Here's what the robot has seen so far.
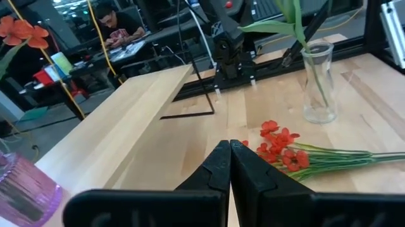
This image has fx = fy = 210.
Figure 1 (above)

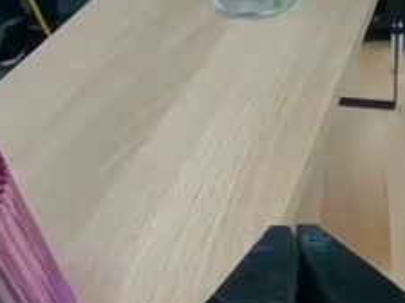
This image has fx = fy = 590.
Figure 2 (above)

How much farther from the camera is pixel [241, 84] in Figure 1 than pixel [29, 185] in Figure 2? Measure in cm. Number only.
33.7
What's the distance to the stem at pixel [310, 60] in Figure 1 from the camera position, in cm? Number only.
33.6
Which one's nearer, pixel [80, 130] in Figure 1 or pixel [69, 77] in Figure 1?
pixel [80, 130] in Figure 1
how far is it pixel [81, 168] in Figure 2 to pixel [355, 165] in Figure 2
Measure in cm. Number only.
25.6
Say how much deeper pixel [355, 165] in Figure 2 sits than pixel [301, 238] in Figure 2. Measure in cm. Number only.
36.0
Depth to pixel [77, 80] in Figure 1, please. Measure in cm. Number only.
355.3
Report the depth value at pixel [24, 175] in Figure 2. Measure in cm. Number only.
27.4
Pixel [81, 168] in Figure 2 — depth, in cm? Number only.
27.0
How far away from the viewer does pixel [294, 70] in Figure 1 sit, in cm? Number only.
57.3
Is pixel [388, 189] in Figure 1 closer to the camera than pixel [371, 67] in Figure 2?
yes
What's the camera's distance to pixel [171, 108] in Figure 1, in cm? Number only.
65.0
